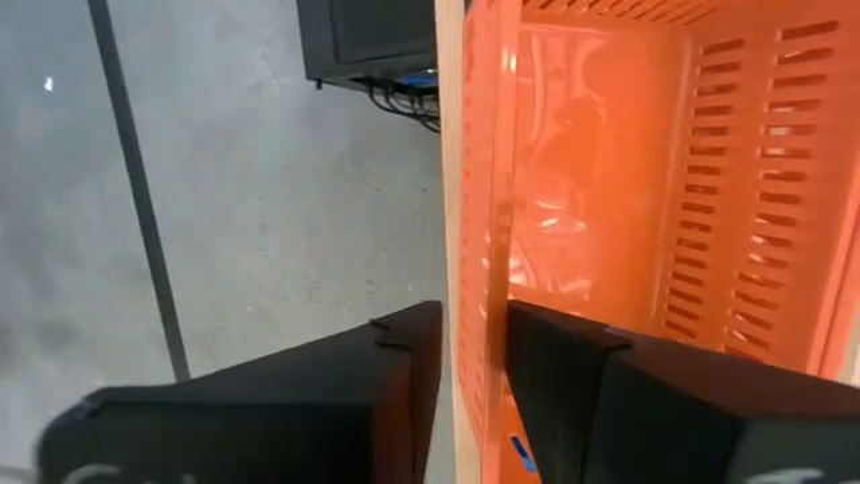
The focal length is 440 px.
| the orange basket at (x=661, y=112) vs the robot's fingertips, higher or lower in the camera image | higher |
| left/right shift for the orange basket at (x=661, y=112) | 9.2 cm to the right |
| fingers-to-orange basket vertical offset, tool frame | 4.5 cm up |
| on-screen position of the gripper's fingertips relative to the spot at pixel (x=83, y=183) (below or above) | below |
